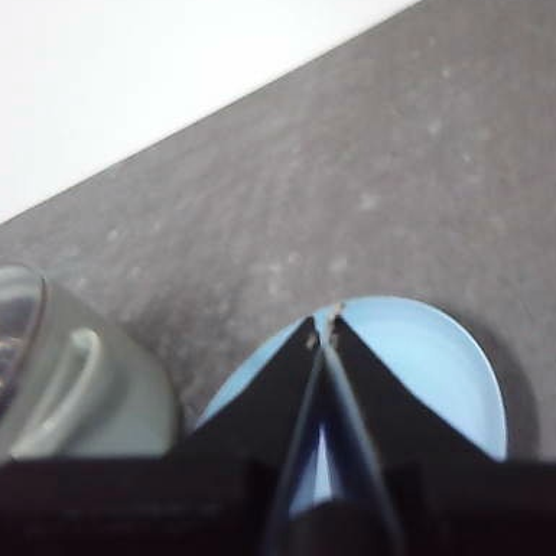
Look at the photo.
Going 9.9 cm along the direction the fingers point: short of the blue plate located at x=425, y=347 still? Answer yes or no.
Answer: Yes
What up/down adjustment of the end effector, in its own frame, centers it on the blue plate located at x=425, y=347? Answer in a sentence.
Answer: The gripper's vertical error to the blue plate located at x=425, y=347, expressed in its own frame, is 13.5 cm down.
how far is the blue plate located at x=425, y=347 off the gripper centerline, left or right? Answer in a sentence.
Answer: Seen from the wrist camera, the blue plate located at x=425, y=347 is offset from the fingertips by 5.8 cm right.
